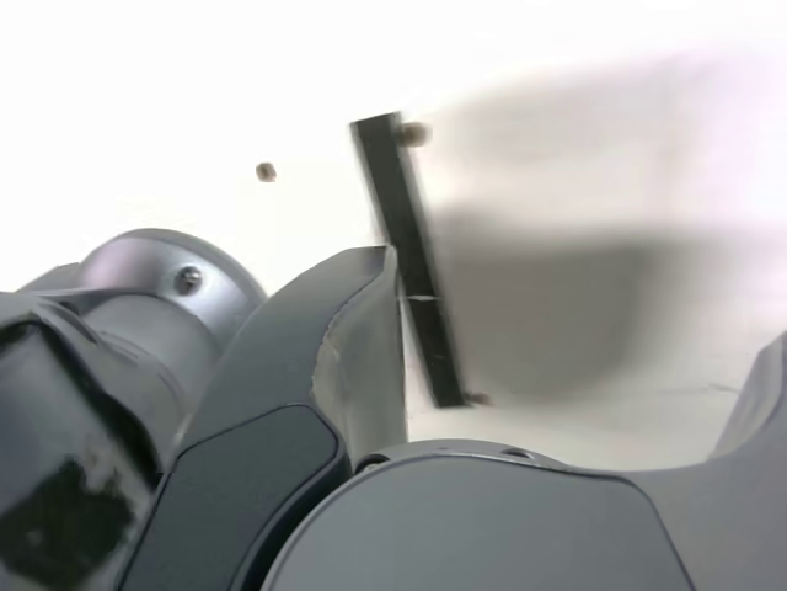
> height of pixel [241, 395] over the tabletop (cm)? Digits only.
13.3
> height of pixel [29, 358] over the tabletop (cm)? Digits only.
8.9
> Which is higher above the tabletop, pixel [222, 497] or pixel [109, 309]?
pixel [222, 497]
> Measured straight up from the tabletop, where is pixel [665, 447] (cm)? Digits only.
0.0
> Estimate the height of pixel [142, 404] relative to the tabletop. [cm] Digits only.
7.2
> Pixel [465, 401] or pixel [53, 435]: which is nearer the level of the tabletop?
pixel [465, 401]
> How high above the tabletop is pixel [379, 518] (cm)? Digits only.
15.4
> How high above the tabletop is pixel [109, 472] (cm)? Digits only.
9.6
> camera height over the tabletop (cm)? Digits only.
18.8
